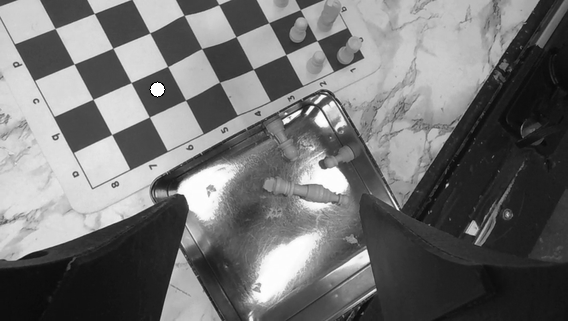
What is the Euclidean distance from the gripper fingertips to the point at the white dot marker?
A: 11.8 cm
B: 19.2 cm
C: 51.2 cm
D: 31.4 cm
B
